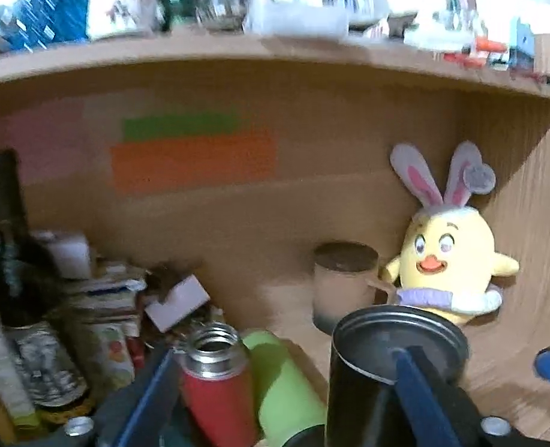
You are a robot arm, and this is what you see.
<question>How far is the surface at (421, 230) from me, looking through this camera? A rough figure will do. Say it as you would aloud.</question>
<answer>Fifty-one centimetres.</answer>
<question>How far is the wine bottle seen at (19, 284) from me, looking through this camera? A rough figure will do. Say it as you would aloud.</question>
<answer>Twenty-four centimetres.</answer>
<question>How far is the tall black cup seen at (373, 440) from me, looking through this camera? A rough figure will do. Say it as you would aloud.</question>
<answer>Fourteen centimetres.</answer>
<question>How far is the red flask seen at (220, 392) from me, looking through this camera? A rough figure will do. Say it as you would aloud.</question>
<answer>Twenty-seven centimetres.</answer>
